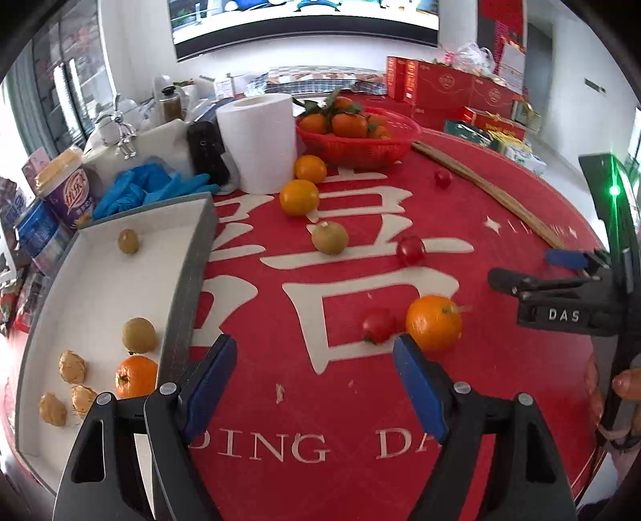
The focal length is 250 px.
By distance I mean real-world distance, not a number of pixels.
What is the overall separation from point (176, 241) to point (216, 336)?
0.116 m

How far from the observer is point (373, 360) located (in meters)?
0.139

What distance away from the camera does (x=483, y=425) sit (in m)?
0.050

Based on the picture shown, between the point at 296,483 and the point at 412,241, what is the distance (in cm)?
17.6

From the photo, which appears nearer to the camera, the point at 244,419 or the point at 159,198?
the point at 244,419

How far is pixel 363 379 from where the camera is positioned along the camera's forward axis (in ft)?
0.435

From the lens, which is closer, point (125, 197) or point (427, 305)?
point (427, 305)

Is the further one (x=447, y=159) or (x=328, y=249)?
(x=447, y=159)

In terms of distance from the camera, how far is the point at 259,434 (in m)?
0.114

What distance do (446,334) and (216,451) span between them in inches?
5.81

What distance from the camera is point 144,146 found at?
203 millimetres

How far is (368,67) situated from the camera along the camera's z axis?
1279mm

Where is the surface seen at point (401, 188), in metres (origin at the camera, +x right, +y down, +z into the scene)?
(0.096, -0.095, 0.251)

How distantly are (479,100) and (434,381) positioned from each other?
5.620ft

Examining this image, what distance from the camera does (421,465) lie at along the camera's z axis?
3.79 inches

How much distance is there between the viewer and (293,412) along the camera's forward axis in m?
0.123

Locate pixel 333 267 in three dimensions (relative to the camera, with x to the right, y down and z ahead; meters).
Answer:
(0.014, -0.004, 0.185)
